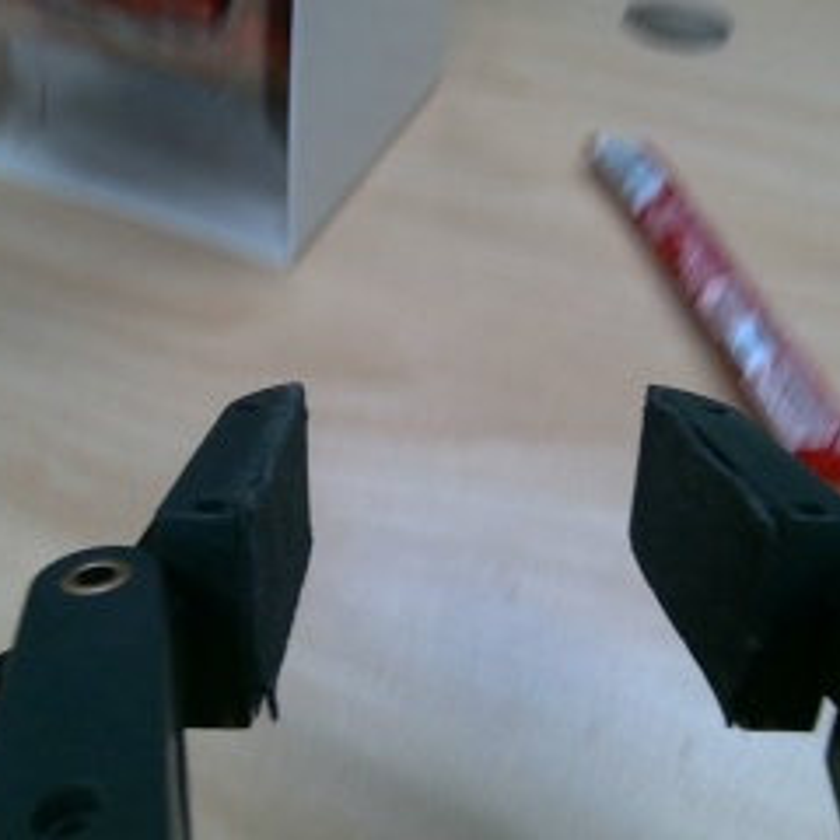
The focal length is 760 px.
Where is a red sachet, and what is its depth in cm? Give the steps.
Pixel: (733, 309)
Edges: (705, 334), (758, 294)
Apparent span = sqrt((758 - 705)^2 + (334 - 294)^2) = 66 px
True span ≈ 1.9 cm
Distance from the camera = focal length * true span / apparent span = 760 * 1.9 / 66 = 21.9 cm
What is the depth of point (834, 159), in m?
0.284
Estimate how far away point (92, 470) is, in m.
0.188
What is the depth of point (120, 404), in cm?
20.1
